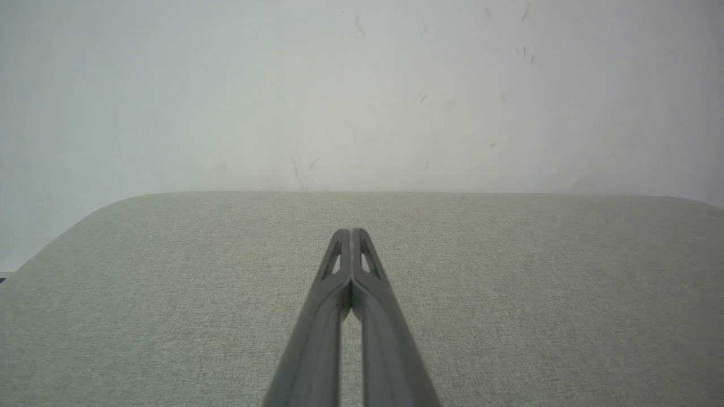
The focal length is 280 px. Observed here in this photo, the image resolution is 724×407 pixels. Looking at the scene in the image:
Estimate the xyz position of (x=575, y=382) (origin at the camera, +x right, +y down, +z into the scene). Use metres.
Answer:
(0.149, 0.126, 0.183)

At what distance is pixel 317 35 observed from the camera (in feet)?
1.461

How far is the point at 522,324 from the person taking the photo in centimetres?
22.0

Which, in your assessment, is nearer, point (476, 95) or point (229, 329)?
point (229, 329)

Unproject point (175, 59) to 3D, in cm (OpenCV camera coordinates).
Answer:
(-30.4, -23.2, 45.4)

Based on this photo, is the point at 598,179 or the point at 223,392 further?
the point at 598,179

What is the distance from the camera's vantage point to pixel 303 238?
316 mm

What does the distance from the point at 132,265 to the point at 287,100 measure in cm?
34.1

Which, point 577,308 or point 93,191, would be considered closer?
point 577,308

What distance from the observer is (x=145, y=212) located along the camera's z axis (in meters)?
0.382

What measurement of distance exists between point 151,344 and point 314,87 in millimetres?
422

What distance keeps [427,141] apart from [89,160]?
2.204 ft

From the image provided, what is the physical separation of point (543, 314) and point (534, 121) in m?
0.431

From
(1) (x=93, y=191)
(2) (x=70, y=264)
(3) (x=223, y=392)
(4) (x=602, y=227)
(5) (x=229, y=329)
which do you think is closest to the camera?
(3) (x=223, y=392)

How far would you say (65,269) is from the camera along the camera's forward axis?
27.9 centimetres

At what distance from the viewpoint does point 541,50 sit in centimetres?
46.3

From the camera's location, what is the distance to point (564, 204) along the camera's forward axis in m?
0.418

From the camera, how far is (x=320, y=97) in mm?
495

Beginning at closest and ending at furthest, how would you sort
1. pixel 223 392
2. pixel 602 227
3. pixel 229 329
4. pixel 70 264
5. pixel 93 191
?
pixel 223 392 → pixel 229 329 → pixel 70 264 → pixel 602 227 → pixel 93 191

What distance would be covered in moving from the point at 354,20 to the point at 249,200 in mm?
326

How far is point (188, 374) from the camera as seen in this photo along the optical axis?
18.7cm

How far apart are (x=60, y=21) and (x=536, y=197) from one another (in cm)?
81.5

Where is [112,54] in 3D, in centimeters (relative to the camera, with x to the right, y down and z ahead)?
(-40.8, -24.1, 44.5)
